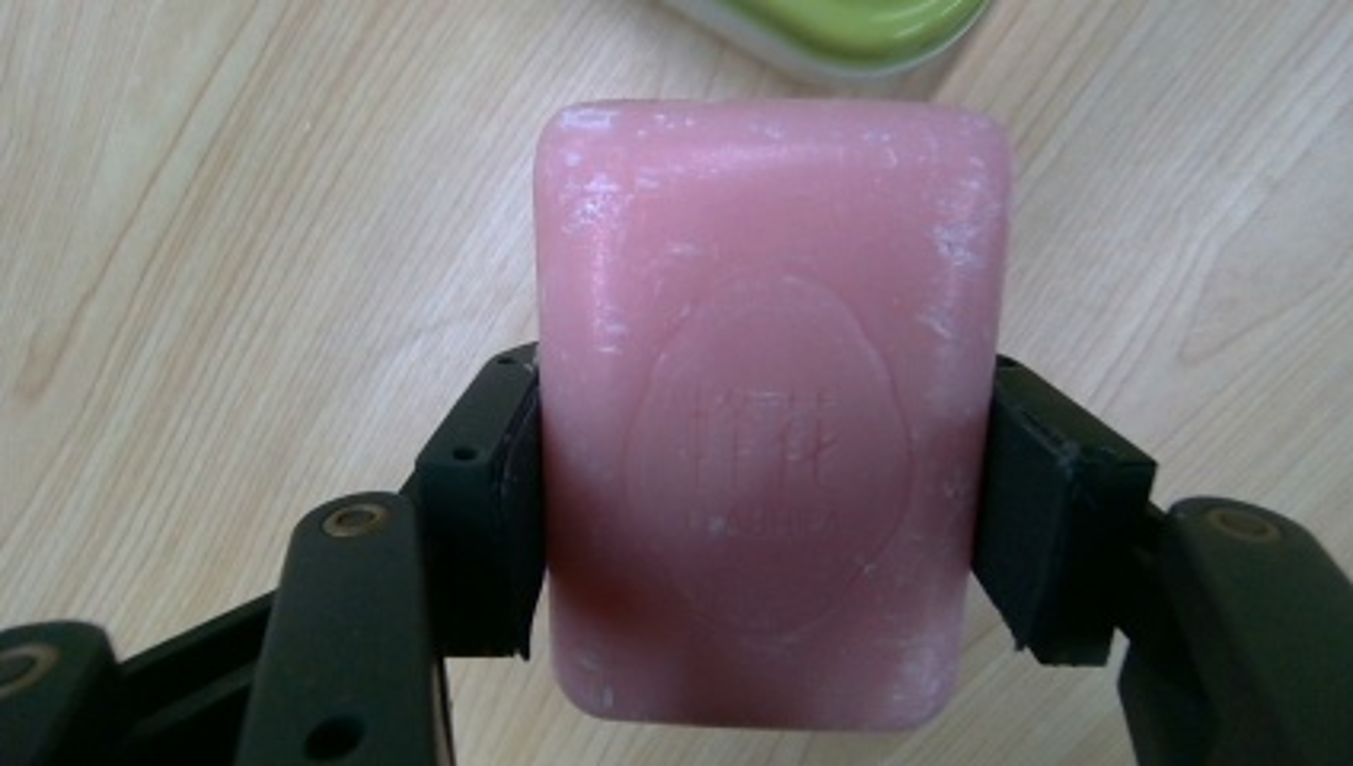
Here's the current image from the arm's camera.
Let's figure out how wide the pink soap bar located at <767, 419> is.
4.9 centimetres.
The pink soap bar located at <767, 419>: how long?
7.1 centimetres.
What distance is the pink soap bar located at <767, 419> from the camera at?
7.3 centimetres.
